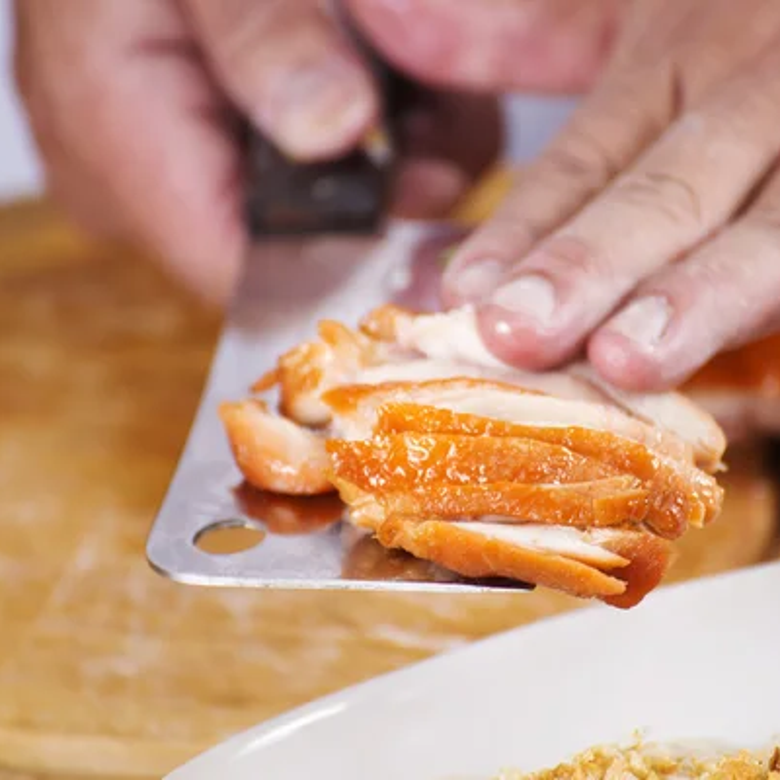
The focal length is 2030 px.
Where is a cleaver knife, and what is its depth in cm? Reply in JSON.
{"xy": [283, 312], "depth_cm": 54.1}
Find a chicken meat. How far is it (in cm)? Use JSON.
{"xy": [482, 455], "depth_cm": 42.0}
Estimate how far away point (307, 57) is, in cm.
62.7
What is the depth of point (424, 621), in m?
0.541
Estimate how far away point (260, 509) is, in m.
0.450
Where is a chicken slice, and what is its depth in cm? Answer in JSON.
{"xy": [498, 406], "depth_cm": 43.5}
